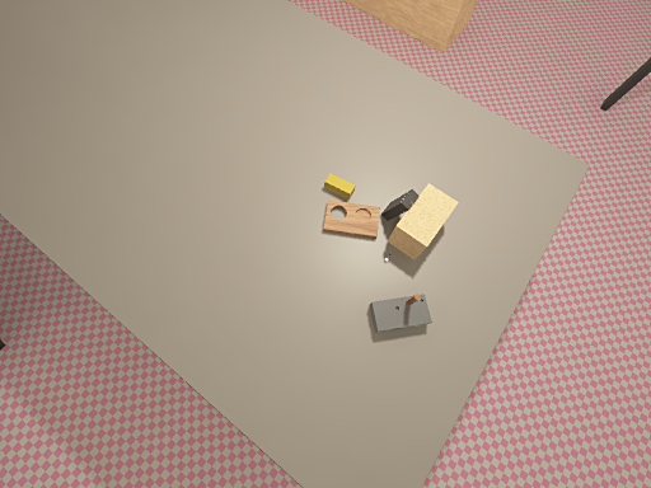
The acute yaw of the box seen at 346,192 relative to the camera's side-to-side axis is 28 degrees.
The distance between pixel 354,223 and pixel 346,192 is 7.5cm.
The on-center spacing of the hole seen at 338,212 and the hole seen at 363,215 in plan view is 5.6cm.
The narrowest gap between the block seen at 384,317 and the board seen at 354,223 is 14.4cm.
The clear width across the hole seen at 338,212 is 3.8cm.
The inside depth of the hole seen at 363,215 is 0.7cm.
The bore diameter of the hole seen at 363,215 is 3.8cm.
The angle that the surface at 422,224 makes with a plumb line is 90 degrees.
